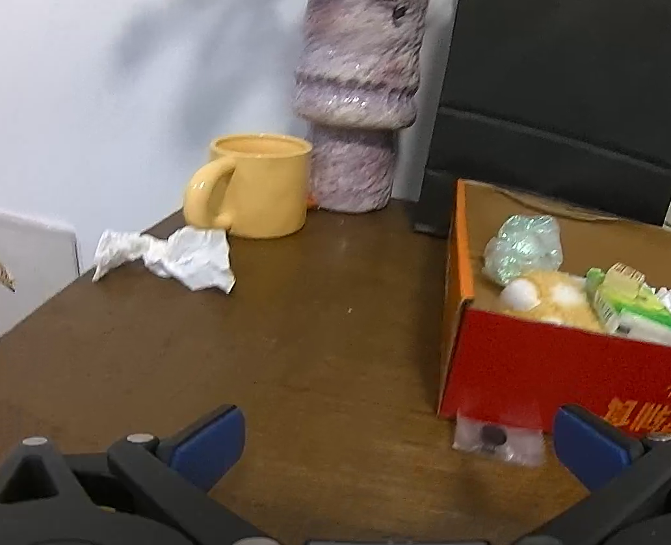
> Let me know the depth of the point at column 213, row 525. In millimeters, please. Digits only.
66
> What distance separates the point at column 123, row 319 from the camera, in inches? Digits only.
12.0
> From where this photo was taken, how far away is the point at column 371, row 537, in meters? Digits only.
0.179
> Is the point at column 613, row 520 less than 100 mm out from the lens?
yep
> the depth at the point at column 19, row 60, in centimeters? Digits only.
67.5
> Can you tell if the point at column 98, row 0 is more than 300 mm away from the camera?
yep
